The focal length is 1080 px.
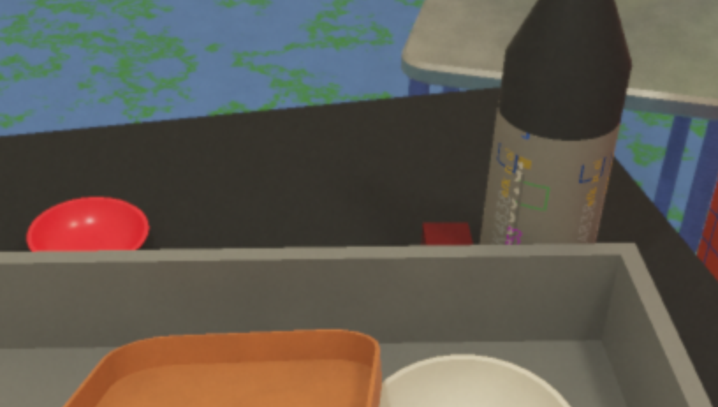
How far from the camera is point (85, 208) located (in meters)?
0.819

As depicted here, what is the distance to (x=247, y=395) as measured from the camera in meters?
0.575

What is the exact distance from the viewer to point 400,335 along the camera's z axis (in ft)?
2.376

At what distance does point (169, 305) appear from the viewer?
2.280 feet

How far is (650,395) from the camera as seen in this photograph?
2.122ft

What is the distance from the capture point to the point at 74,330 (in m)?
0.701

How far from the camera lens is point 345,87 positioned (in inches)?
91.99

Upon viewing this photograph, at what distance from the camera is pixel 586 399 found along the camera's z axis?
2.269 feet
